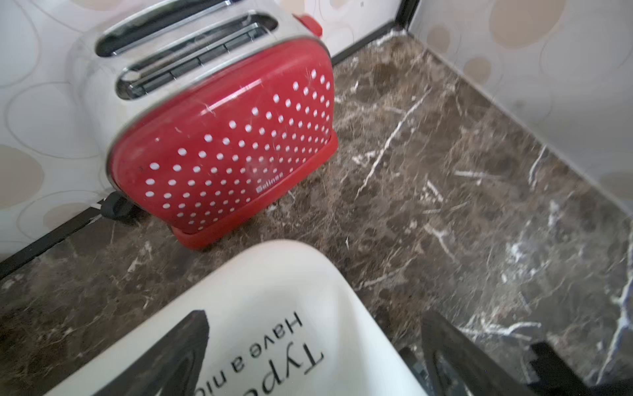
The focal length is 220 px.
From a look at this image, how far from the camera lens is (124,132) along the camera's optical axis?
0.168 metres

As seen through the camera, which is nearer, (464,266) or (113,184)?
(113,184)

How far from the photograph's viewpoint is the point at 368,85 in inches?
17.39

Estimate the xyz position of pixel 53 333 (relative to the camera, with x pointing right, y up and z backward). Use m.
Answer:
(-0.332, -0.161, -0.281)

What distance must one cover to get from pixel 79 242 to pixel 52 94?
7.47 inches

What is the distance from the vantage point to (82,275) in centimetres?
30.4

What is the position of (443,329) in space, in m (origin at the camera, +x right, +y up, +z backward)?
(0.047, -0.045, -0.081)

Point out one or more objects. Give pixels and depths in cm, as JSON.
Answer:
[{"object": "toaster", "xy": [222, 147], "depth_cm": 21.1}]

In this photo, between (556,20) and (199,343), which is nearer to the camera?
(199,343)

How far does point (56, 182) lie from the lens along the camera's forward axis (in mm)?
305

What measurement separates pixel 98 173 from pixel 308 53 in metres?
0.355

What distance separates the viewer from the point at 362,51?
47.0cm

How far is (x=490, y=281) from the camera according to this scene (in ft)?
1.076

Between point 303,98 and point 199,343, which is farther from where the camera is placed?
point 303,98

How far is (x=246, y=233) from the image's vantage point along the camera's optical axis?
1.096ft

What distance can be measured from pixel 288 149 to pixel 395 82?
308mm

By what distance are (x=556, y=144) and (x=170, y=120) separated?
68.0cm

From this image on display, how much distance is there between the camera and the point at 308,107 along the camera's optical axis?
0.827 feet
